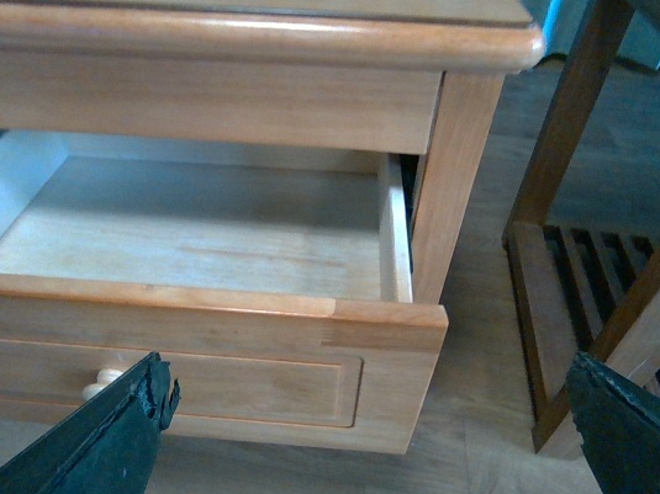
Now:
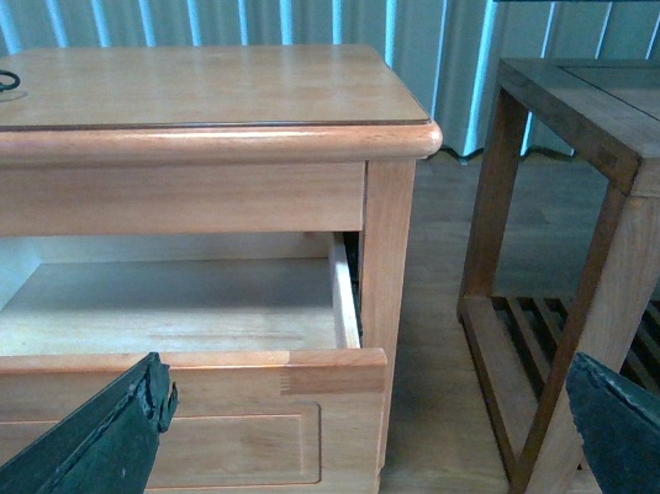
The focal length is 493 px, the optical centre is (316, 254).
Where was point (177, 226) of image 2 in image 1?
[213, 132]
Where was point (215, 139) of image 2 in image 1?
[263, 31]
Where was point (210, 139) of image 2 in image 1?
[257, 31]
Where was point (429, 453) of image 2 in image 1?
[457, 381]
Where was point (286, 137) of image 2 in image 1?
[351, 34]
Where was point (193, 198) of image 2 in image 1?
[232, 102]
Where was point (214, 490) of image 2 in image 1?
[240, 423]
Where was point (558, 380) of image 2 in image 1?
[615, 333]
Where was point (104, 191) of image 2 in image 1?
[131, 86]
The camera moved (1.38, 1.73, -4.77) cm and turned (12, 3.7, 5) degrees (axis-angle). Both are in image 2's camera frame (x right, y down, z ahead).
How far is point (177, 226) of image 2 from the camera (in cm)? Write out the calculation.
Match in image 1: (213, 132)
Lens distortion: small
With the camera's turn undone = (213, 132) rotated by (-12, -3.7, -5) degrees = (177, 247)
Parallax in y = 247 − 226 = 21 px
Pixels from centre = 247 − 254 = -7 px
Depth = (focal length × move down − pixels from centre × move ahead) / parallax = (493 × 1.73 − (-7) × (-4.77)) / 21 = (852.89 − 33.39) / 21 = 819.5 / 21 = 39.0 cm
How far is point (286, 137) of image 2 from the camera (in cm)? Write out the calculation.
Match in image 1: (351, 34)
Lens distortion: small
With the camera's turn undone = (351, 34) rotated by (-12, -3.7, -5) degrees = (304, 148)
Parallax in x = 304 − 286 = 18 px
Pixels from centre = 304 − 316 = -12 px
Depth = (focal length × move right − pixels from centre × move ahead) / parallax = (493 × 1.38 − (-12) × (-4.77)) / 18 = (680.34 − 57.24) / 18 = 623.1 / 18 = 34.6 cm
